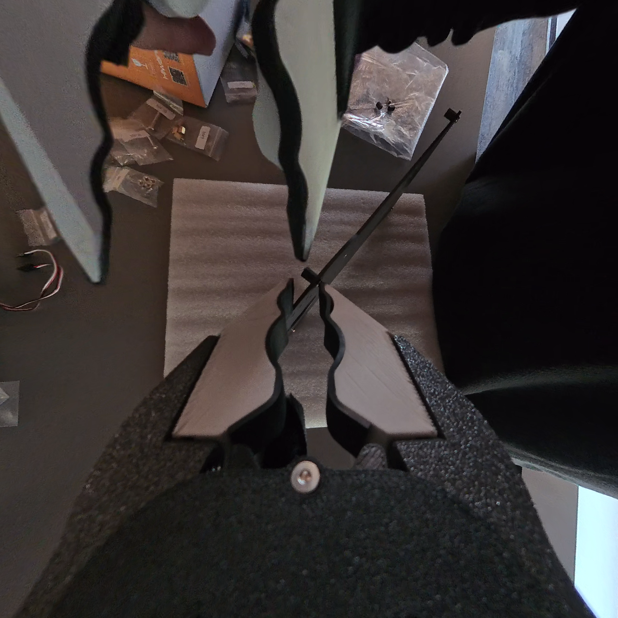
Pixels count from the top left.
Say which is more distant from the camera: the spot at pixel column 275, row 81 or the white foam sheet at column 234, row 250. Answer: I think the white foam sheet at column 234, row 250.
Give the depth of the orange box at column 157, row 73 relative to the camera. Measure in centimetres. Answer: About 28.6 cm from the camera.
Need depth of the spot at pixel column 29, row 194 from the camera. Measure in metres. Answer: Around 0.271 m.
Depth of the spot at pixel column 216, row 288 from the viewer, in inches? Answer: Somewhere near 11.2 in.
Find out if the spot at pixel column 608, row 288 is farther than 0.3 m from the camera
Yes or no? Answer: No.
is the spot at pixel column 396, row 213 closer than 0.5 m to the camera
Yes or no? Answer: Yes.
